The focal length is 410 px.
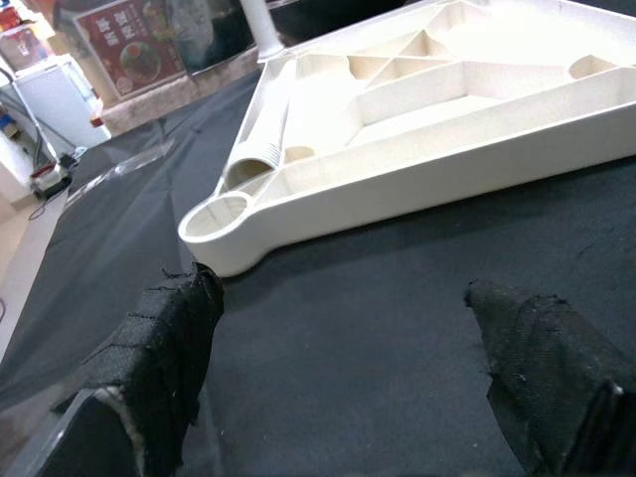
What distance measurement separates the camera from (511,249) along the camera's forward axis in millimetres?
209

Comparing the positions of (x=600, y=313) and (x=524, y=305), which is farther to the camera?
(x=600, y=313)

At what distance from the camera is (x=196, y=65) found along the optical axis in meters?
0.933

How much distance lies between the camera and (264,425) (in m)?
0.180

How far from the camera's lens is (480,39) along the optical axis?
41.8cm

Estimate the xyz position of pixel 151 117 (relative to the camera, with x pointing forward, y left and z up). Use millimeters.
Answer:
(944, 396, 280)

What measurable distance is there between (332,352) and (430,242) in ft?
0.279

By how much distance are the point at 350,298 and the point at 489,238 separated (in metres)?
0.082

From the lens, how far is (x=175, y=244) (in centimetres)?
33.2

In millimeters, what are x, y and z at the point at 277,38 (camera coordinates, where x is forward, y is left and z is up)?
(622, 68, 306)

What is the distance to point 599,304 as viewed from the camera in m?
0.170

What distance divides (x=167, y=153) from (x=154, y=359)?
1.663ft

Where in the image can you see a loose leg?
[266,125]

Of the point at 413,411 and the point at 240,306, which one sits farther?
the point at 240,306

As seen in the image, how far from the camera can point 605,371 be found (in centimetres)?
6.1

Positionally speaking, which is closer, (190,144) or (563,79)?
(563,79)

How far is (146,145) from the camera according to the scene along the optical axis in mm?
594
